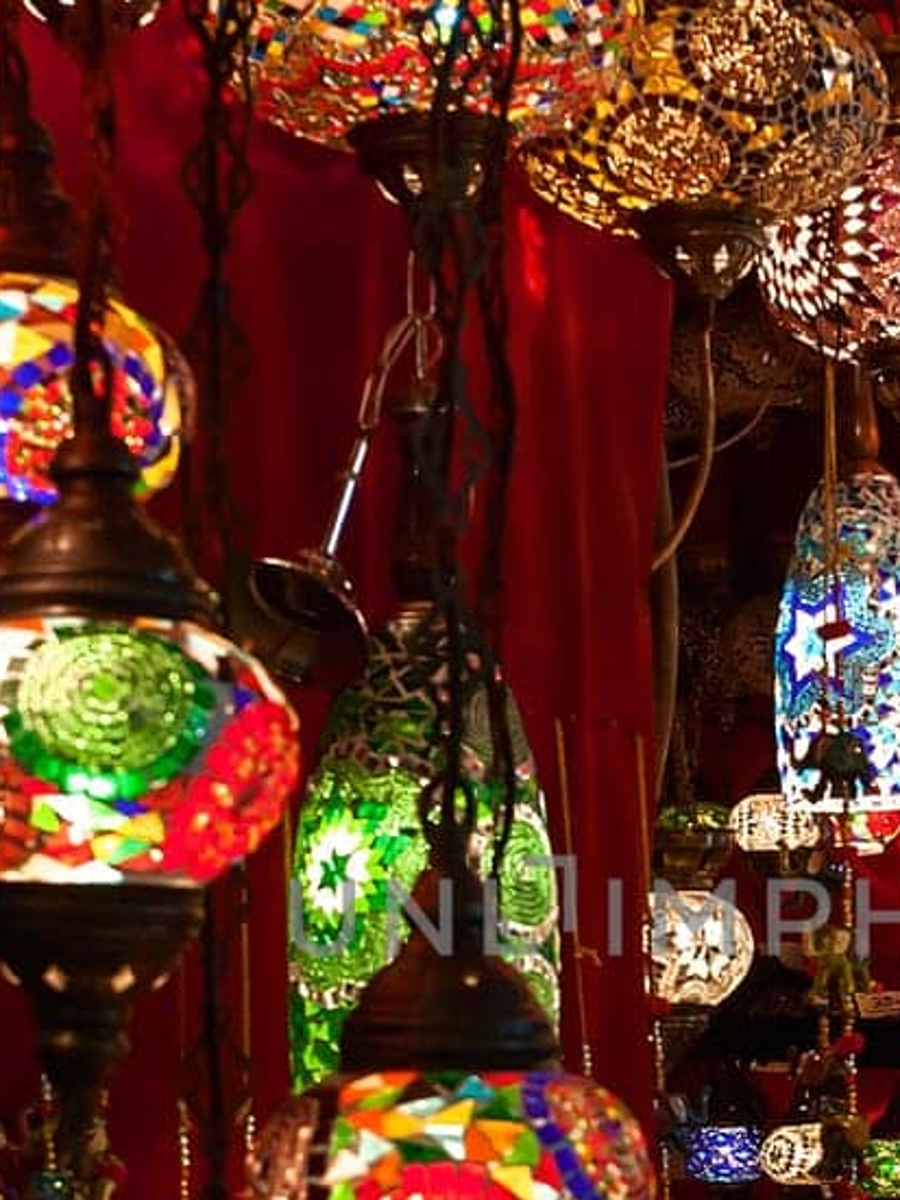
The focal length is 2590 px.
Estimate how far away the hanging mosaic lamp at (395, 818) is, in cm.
116.8
